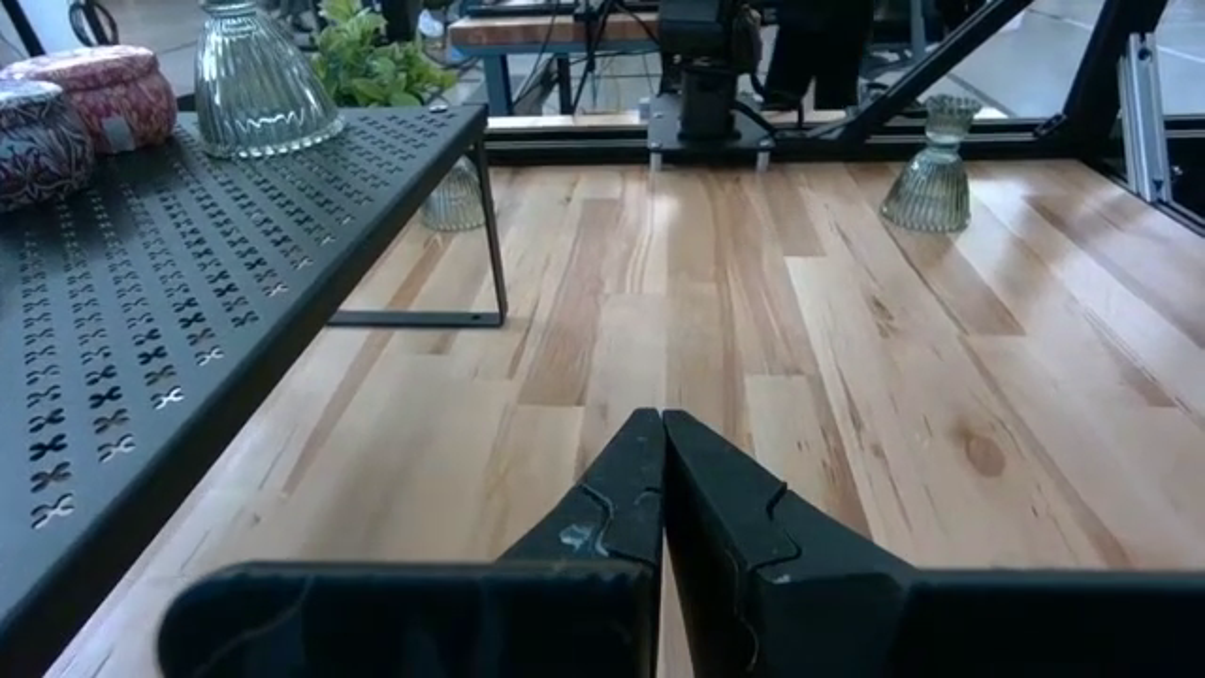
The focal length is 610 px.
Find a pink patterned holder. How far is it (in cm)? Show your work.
Pixel: (110, 78)
Endpoints: (80, 50), (100, 152)
Apparent size = √((100 - 80)² + (152 - 50)²) = 104 px
True size ≈ 4.7 cm
Distance = focal length · true size / apparent size = 610 · 4.7 / 104 = 27.6 cm
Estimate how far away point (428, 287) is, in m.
0.454
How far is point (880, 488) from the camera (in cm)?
28.2
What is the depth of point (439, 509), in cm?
28.4
